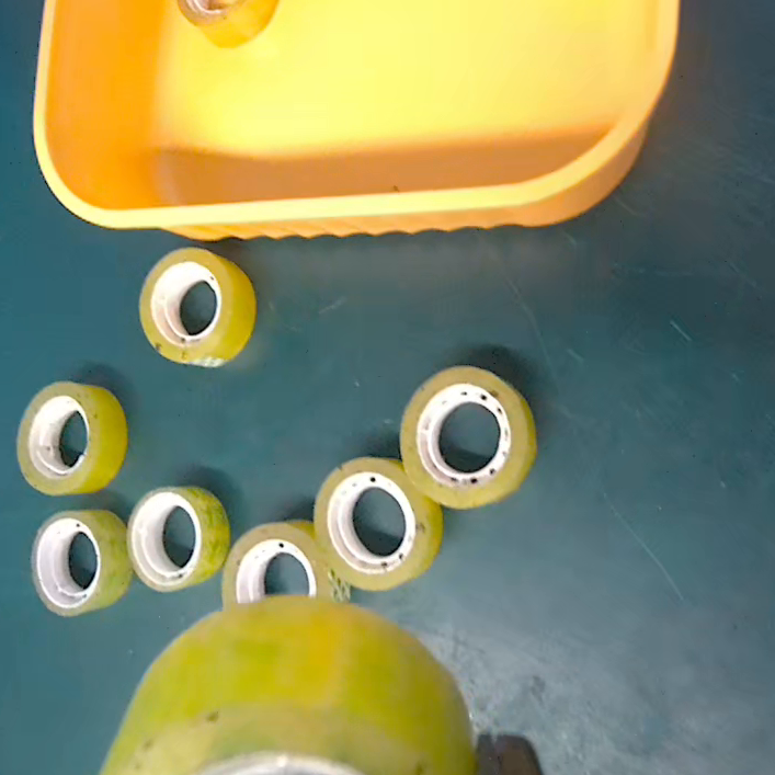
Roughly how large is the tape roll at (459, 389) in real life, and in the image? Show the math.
Actual size ≈ 5.0 cm
Edges: (400, 437), (535, 437)
Apparent size = 535 − 400 = 135 px
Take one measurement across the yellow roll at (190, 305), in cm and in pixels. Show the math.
Actual size ≈ 5.3 cm
Edges: (140, 298), (255, 315)
Apparent size = √((255 − 140)² + (315 − 298)²) = 116 px
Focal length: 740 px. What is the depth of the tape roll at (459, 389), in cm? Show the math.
Distance = focal length × actual size / apparent size = 740 × 5.0 / 135 = 27.4 cm
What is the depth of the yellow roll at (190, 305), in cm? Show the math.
Distance = focal length × actual size / apparent size = 740 × 5.3 / 116 = 33.8 cm
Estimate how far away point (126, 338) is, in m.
0.352
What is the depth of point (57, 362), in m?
0.365
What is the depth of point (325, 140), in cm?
32.3
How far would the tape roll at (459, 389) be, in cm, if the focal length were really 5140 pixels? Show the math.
Distance = focal length × actual size / apparent size = 5140 × 5.0 / 135 = 190.4 cm
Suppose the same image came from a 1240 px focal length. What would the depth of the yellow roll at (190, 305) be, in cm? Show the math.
Distance = focal length × actual size / apparent size = 1240 × 5.3 / 116 = 56.7 cm
